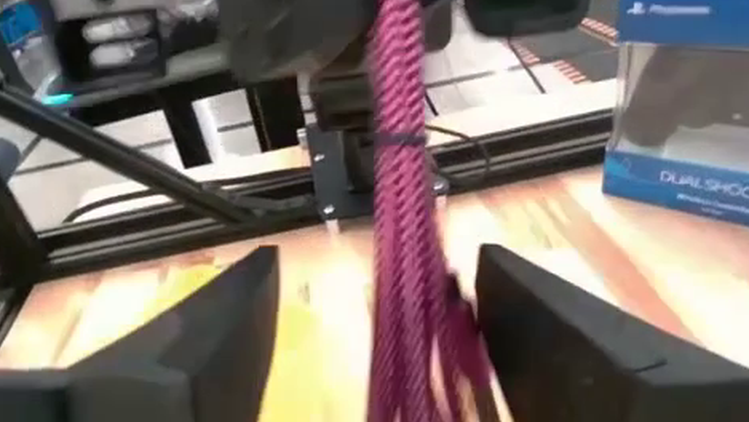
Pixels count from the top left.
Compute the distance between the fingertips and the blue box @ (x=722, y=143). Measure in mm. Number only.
411
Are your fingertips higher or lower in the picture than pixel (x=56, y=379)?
higher
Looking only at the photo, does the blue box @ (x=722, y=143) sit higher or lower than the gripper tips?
higher
